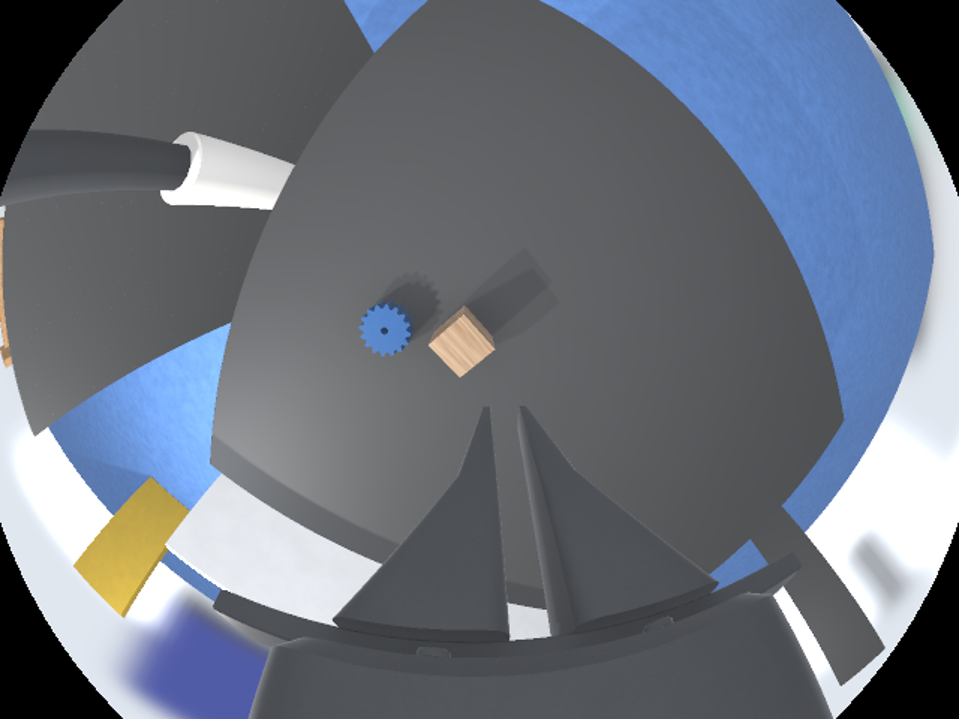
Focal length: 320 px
How should I move — left/right, up/down — so the gripper aims at the point at (699, 168)? right: 22.6cm and up: 16.9cm
For a straight-on approach to the point at (516, 418), what lateral and vertical repositioning does the gripper need first? right: 3.1cm and down: 11.4cm
Tell the distance of the fingers tips to the gear. 18.0cm
Along the line the hand is pointing, how far ahead of the fingertips does the cube lie? 13.9cm
Advance the TCP 8cm along its approach direction: would it remain short of the point at (699, 168)? Write 1 for yes and 0 for no. 1
Given the wrist camera frame, should the end effector be moved up or down to point directly at the point at (731, 231)? up
Gripper pointing at the cube with under 5cm of offset from its axis? Write 1 for yes and 0 for no. 1
Which way is the point at (731, 231) from the fingertips, left or right, and how far? right: 28.1cm
